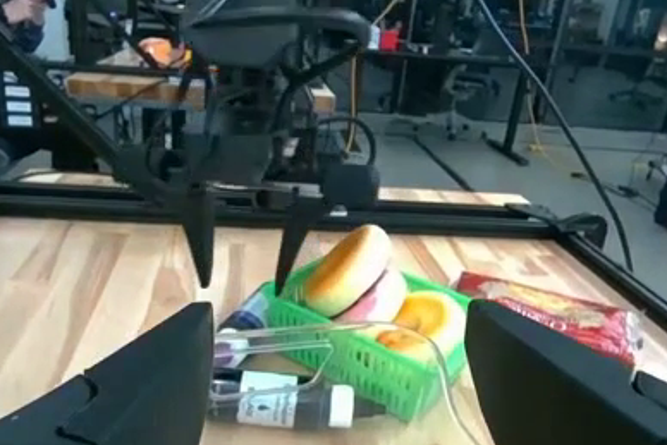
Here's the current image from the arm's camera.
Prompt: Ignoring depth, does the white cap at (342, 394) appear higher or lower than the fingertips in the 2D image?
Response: Lower.

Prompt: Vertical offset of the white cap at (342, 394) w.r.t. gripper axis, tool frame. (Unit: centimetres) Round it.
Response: 17 centimeters down.

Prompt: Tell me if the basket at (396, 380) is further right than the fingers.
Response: Yes.

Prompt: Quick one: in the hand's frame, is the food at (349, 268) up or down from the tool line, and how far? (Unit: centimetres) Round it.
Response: 11 centimeters down.

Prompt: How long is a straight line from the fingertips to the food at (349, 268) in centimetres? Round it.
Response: 31 centimeters.

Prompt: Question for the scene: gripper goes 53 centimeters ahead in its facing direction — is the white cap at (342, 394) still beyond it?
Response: No.

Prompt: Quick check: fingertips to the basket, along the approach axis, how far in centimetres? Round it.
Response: 23 centimeters.

